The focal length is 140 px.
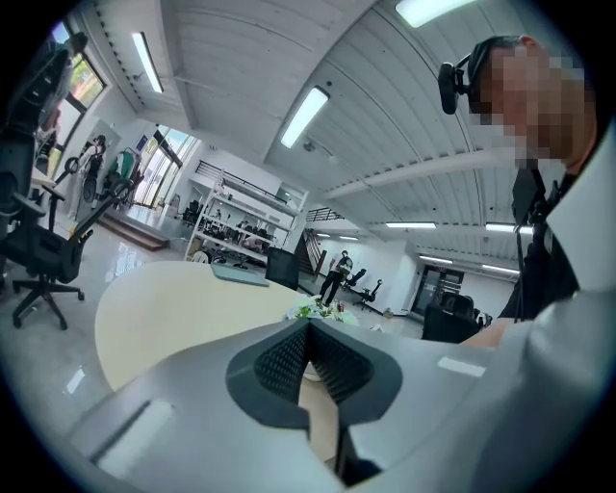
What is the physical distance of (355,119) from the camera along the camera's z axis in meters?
1.52

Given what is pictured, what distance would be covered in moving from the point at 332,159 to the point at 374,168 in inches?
32.32

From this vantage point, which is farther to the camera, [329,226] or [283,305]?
[329,226]

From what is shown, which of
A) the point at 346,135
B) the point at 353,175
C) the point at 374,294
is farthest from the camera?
the point at 374,294

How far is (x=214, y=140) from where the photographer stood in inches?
104.21

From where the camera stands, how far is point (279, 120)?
1.73m

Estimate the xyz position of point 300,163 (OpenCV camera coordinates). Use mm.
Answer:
(-140, -1875, 3056)

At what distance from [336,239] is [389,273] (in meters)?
2.58

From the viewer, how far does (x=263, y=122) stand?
6.756ft

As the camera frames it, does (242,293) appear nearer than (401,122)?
Yes

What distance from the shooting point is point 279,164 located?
3.39 meters

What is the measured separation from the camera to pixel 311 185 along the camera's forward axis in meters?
3.79

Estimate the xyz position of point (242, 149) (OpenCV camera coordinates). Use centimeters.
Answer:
(-156.4, -231.0, 297.0)

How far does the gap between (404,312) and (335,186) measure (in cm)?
527.4

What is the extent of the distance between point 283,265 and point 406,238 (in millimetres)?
4601

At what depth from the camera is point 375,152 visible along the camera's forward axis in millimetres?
1939

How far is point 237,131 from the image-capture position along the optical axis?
245.6cm

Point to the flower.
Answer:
(313, 311)
